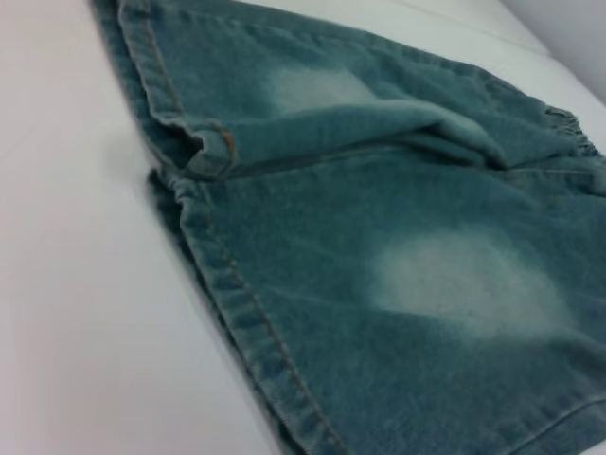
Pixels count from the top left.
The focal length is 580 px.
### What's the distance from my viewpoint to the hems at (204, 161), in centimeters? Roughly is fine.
25 cm

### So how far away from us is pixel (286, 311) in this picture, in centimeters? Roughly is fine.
24 cm

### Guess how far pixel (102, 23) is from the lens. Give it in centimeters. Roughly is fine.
32 cm

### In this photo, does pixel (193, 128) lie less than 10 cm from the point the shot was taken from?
no

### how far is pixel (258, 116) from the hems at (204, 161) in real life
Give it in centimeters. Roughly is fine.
9 cm

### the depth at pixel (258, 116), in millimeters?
328 mm

